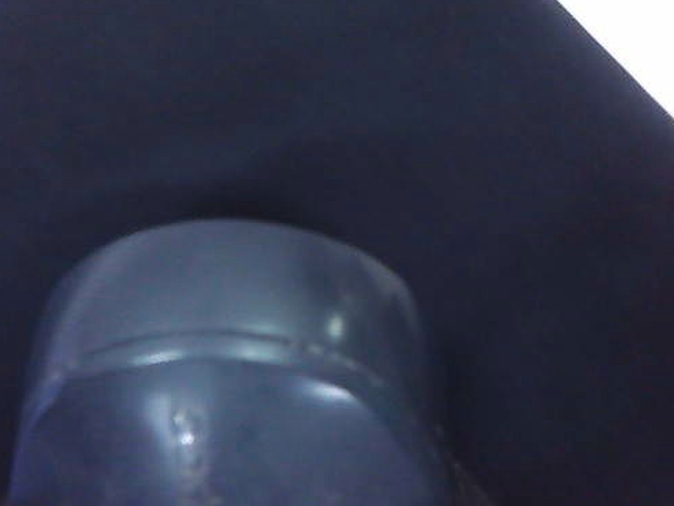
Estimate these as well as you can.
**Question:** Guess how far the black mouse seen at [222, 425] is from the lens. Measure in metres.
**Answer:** 0.075m

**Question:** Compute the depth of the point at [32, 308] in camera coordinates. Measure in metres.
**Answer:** 0.110m

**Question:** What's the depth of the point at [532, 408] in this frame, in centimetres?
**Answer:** 12.1cm

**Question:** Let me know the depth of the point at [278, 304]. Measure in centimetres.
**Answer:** 8.3cm

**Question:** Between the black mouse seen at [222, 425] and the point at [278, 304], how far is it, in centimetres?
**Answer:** 1.7cm

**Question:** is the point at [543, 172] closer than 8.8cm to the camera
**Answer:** nope

